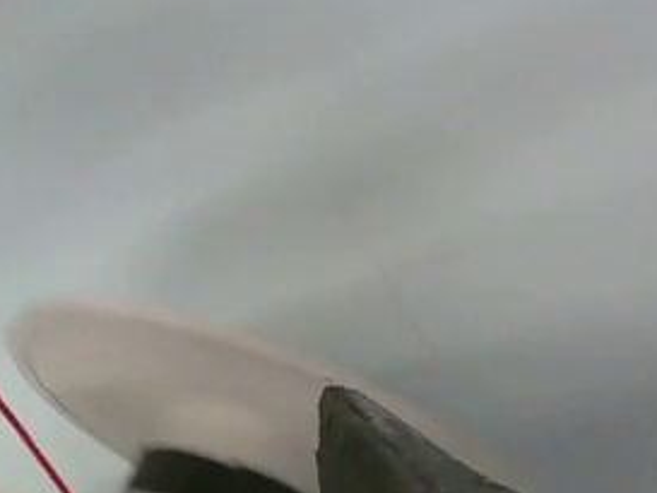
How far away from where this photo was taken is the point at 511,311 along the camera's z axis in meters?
0.494

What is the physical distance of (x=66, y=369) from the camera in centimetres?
34.4

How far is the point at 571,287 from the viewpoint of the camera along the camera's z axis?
19.53 inches

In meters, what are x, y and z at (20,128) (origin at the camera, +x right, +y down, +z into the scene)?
(-0.193, -0.074, 0.628)

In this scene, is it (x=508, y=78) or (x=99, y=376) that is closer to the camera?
(x=99, y=376)

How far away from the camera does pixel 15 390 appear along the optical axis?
0.519 meters

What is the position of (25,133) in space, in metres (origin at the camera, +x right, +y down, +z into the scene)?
(-0.188, -0.071, 0.623)

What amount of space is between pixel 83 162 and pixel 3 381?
146mm

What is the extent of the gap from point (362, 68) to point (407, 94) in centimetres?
3.4

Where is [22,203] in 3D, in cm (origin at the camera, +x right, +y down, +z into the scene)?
(-18.1, -2.6, 59.2)

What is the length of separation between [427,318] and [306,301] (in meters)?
0.059

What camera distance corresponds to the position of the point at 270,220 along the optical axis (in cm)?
55.0

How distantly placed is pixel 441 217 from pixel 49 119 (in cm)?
25.3

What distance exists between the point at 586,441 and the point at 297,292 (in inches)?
5.93

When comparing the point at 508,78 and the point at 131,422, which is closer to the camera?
the point at 131,422

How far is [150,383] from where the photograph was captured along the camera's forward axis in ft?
1.090

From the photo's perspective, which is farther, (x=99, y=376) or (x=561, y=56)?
(x=561, y=56)

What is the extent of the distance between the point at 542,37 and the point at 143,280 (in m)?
0.248

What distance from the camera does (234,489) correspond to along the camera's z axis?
0.322m

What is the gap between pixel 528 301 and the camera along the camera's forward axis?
1.625 ft

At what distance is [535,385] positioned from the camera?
1.545 ft
